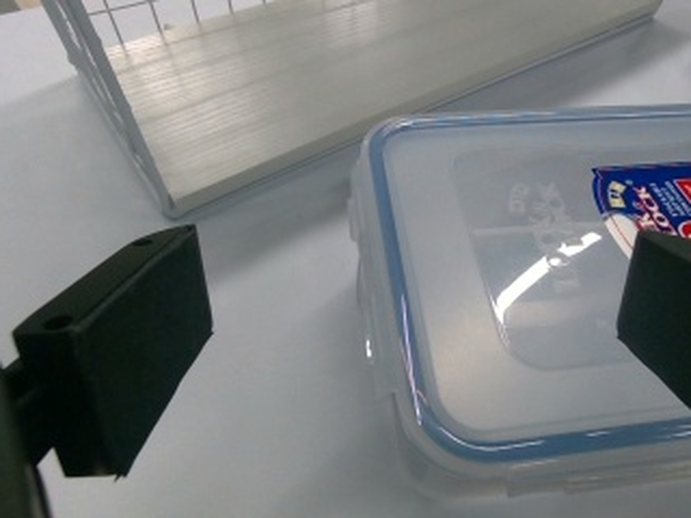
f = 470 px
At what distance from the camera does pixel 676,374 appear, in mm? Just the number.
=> 78
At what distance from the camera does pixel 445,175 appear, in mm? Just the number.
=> 154
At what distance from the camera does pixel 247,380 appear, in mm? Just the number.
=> 183
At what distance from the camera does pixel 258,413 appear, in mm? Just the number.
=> 175
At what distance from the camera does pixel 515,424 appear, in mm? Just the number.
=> 108
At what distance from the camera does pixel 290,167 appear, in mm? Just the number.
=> 247
